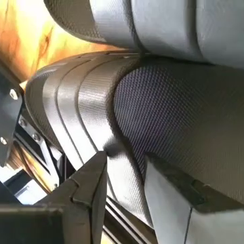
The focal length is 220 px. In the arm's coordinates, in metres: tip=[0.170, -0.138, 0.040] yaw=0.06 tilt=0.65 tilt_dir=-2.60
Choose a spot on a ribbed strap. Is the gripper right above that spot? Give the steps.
Ribbed strap: at (87, 95)
Where the gripper would land: (129, 162)
Gap right in the picture ≈ -0.027 m
Gap up in the picture ≈ 0.028 m
Picture right, in the arm's axes = (cos(yaw), sin(yaw)) = (cos(0.06), sin(0.06)) = (0.998, 0.060)
Picture up, in the arm's axes = (-sin(yaw), cos(yaw)) = (-0.060, 0.998)
Move = gap right × picture right + gap up × picture up = -0.027 × (0.998, 0.060) + 0.028 × (-0.060, 0.998) = (-0.029, 0.026) m
Target = tip + move = (0.170, -0.138) + (-0.029, 0.026) = (0.141, -0.112) m
Length of the move = √((-0.029)² + 0.026²) = 0.039 m
Lined up (within 0.02 m)? 0.039 ≥ 0.02, so no
